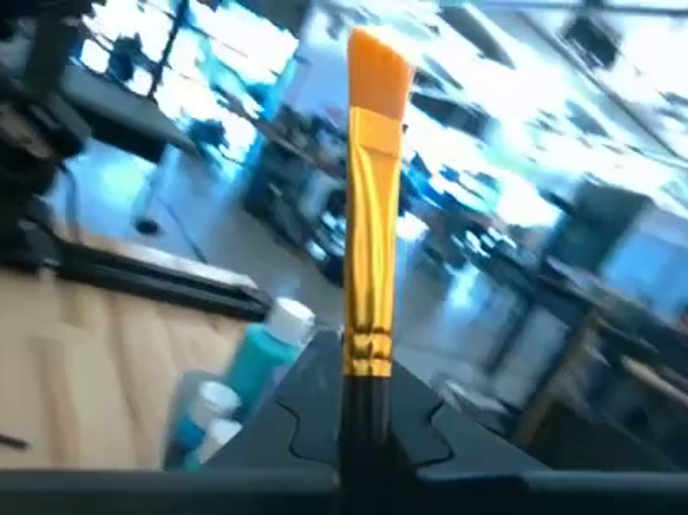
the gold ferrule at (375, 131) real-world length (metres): 0.04
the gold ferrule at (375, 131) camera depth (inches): 3
